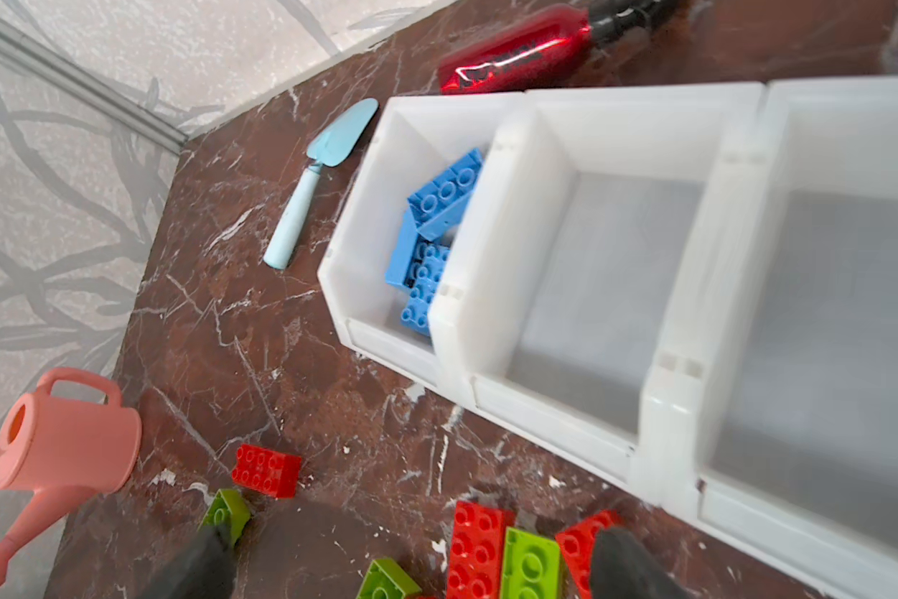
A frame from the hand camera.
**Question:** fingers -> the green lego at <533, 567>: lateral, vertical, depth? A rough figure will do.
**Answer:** right: 8 centimeters, down: 17 centimeters and forward: 11 centimeters

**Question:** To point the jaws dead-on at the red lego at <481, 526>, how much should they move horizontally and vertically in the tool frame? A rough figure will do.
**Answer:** right: 5 centimeters and down: 16 centimeters

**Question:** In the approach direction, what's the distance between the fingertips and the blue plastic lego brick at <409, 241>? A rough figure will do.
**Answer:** ~28 centimeters

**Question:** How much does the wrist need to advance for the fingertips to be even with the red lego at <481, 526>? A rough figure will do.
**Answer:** ~13 centimeters

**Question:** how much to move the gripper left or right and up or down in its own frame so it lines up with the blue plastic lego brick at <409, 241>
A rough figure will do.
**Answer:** right: 1 centimeter and down: 6 centimeters

